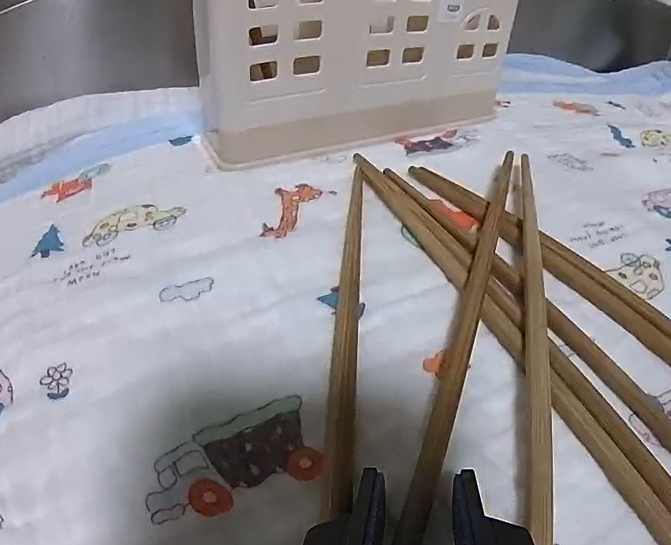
Estimate the distance from the camera to the surface at [262, 171]. Use millimeters. A rough figure will do. Say it as you would aloud. two hundred fifty millimetres
The surface at [264, 91] and the surface at [106, 538]: which is further from the camera? the surface at [264, 91]
Quick one: the surface at [538, 207] or the surface at [488, 113], which is farther out from the camera? the surface at [488, 113]
